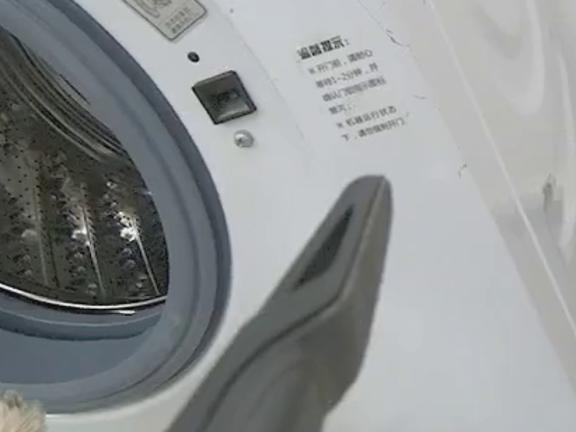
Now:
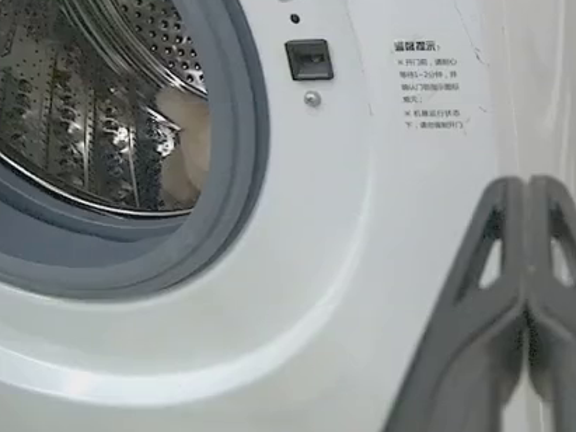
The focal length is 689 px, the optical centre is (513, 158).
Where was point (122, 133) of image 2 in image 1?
[127, 224]
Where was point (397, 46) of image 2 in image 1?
[302, 54]
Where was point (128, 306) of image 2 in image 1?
[146, 404]
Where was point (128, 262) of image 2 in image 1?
[128, 361]
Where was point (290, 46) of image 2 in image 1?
[199, 89]
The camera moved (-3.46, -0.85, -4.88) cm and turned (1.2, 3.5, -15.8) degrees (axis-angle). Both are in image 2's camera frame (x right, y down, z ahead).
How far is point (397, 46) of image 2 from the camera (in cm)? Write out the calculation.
In image 1: (302, 54)
Lens distortion: small
Corrected for the turn = (302, 54) rotated by (-1.2, -3.5, 15.8) degrees = (292, 7)
Parallax in x = 292 - 397 = -105 px
Pixels from centre = 292 - 513 = -221 px
Depth = (focal length * move right - pixels from centre * move ahead) / parallax = (689 * (-3.46) - (-221) * (-4.88)) / (-105) = (-2383.94 - 1078.48) / (-105) = -3462.42 / (-105) = 33.0 cm
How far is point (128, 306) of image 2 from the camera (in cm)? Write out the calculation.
In image 1: (146, 404)
Lens distortion: small
Corrected for the turn = (146, 404) rotated by (-1.2, -3.5, 15.8) degrees = (29, 310)
Parallax in x = 29 - 128 = -99 px
Pixels from centre = 29 - 513 = -484 px
Depth = (focal length * move right - pixels from centre * move ahead) / parallax = (689 * (-3.46) - (-484) * (-4.88)) / (-99) = (-2383.94 - 2361.92) / (-99) = -4745.86 / (-99) = 47.9 cm
